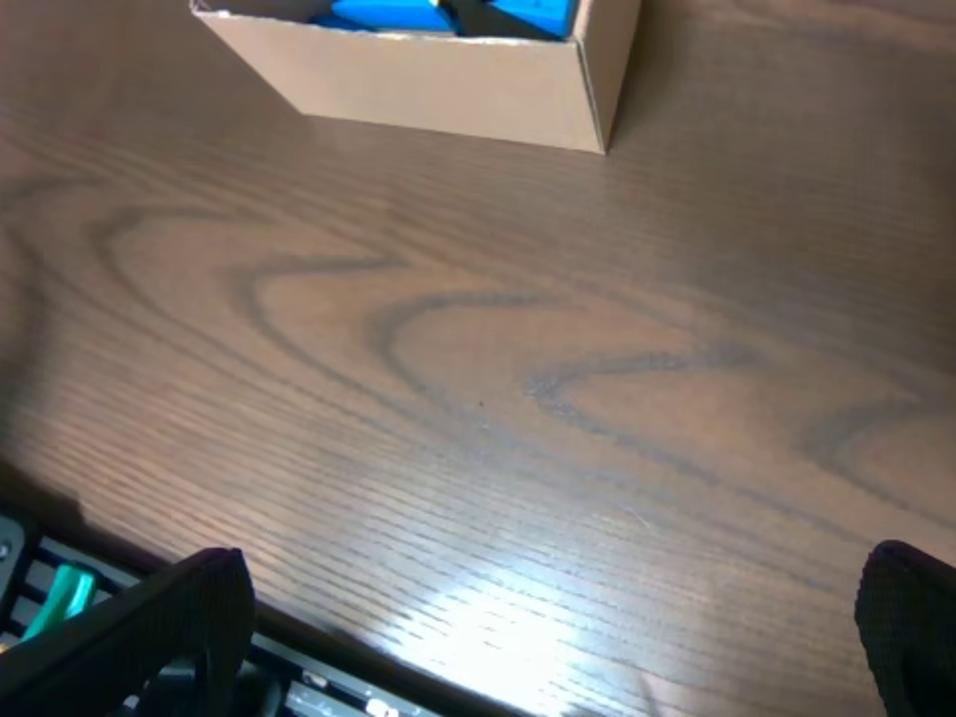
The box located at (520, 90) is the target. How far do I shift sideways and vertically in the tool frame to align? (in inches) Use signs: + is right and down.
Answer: [-0.6, -2.3]
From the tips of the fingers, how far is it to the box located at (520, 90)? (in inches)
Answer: 10.2
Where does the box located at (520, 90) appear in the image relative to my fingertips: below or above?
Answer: above
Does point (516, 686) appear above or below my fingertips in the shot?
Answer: below
